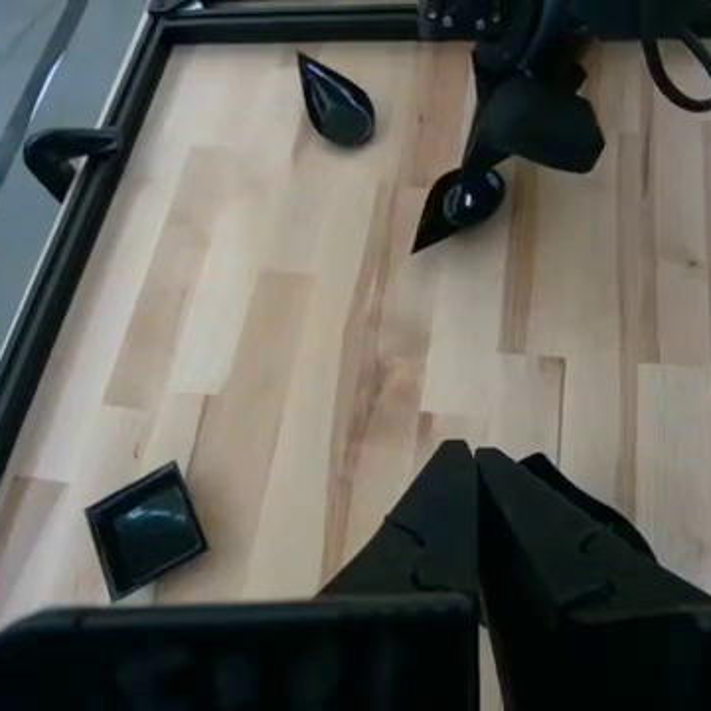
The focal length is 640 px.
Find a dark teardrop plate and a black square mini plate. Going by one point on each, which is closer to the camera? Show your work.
Dark teardrop plate: pixel (340, 105), depth ≈ 49.3 cm
Black square mini plate: pixel (143, 522), depth ≈ 38.5 cm
Compare the depths: 38.5 < 49.3
Closer to the camera: black square mini plate
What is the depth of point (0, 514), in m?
0.41
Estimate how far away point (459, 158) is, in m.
0.48
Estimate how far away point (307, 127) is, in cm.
50.9
